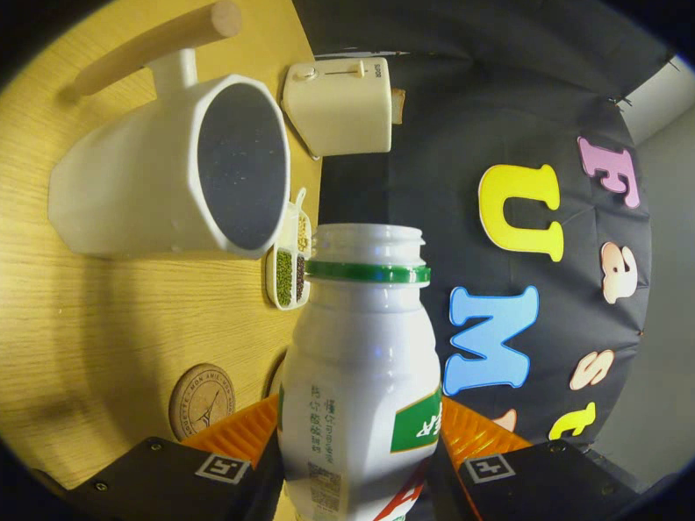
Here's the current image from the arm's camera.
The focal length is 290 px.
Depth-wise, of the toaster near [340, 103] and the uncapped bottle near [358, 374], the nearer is the uncapped bottle.
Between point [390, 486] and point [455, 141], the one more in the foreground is point [390, 486].
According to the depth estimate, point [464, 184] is 76.8 centimetres from the camera.
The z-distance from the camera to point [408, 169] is 78.1 centimetres.
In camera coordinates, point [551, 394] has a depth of 70.3 centimetres.
